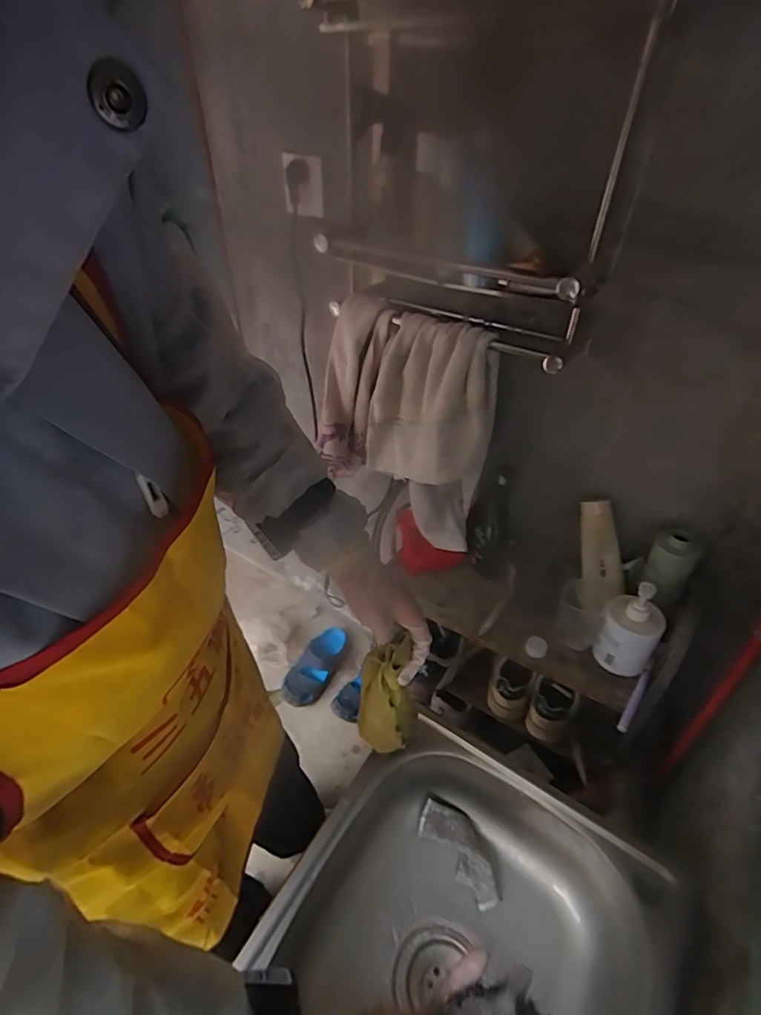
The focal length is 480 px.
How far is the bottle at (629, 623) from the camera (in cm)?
71.6
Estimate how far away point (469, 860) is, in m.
0.626
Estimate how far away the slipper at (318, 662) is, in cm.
138.7
